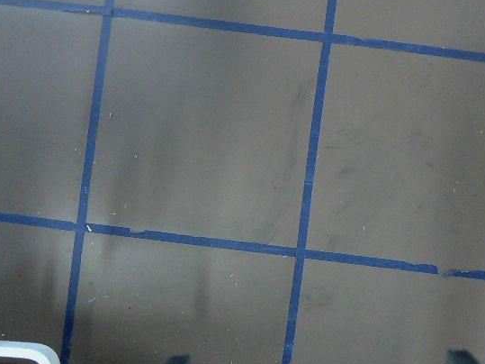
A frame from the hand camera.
How far is it from the fingertips to the white bar handle? approximately 273 mm
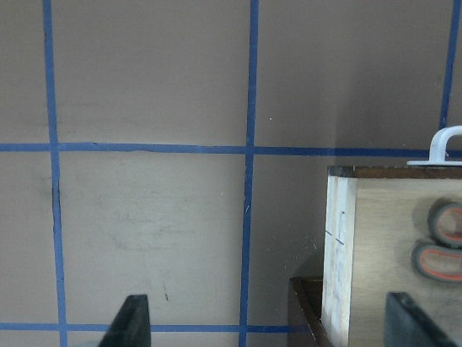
How far is it from the fingertips to the handle near (438,143)? approximately 258 mm
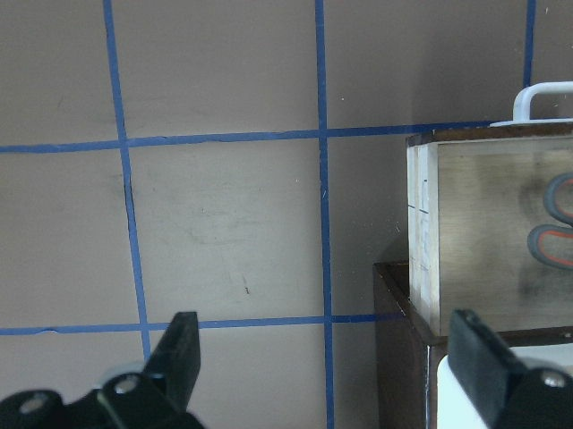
How far is it from the fingertips to the scissors? approximately 315 mm
